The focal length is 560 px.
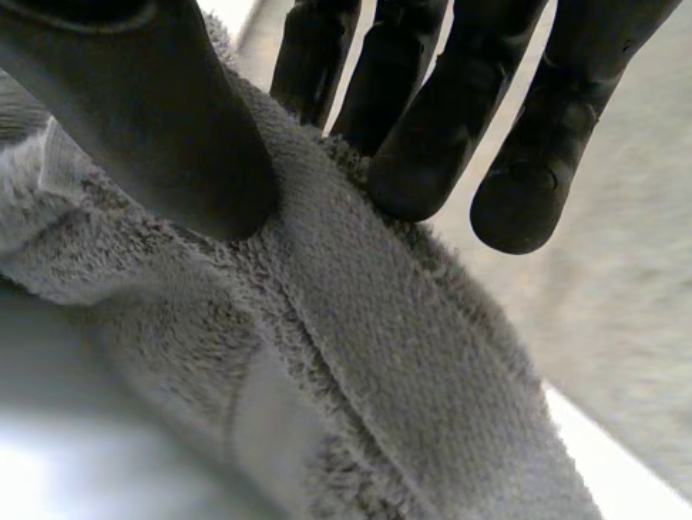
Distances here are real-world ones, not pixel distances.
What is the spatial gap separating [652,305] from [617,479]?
16.6cm

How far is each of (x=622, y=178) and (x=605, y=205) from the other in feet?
0.10

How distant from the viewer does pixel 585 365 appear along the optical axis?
1.885ft

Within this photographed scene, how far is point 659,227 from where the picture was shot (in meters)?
0.54

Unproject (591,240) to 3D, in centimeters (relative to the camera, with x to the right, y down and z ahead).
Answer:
(25.1, -2.1, 57.6)

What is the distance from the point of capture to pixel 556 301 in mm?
594

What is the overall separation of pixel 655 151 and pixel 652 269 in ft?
0.38

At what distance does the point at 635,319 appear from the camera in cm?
55.0

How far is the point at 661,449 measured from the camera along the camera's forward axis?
532 mm

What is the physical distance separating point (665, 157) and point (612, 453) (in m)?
0.29

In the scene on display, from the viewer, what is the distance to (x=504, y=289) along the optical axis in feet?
2.05

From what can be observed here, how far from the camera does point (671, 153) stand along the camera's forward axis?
538 mm

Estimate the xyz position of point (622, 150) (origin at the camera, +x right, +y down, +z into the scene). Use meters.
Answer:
(0.278, -0.110, 0.563)

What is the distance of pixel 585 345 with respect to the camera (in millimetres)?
575

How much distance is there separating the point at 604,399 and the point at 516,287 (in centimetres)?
14.2

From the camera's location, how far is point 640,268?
550mm

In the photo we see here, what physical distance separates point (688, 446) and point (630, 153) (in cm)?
28.4

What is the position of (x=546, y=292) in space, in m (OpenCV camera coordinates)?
(0.213, 0.035, 0.600)
